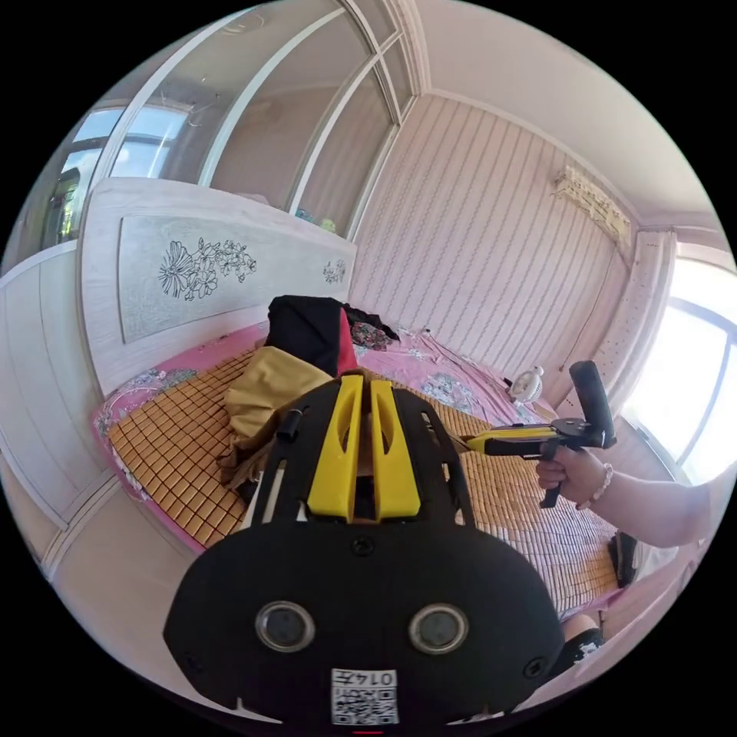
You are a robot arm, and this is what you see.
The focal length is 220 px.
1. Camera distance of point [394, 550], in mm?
It's about 45 millimetres away.
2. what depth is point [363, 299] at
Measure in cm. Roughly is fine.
Estimated at 190 centimetres.
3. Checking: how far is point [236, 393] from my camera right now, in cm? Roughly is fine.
47 centimetres, roughly.
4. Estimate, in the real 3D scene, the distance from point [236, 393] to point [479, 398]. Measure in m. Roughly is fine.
My estimate is 1.24 metres.
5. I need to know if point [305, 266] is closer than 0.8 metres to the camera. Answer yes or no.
No.
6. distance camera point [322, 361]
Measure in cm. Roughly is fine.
The depth is 54 centimetres.
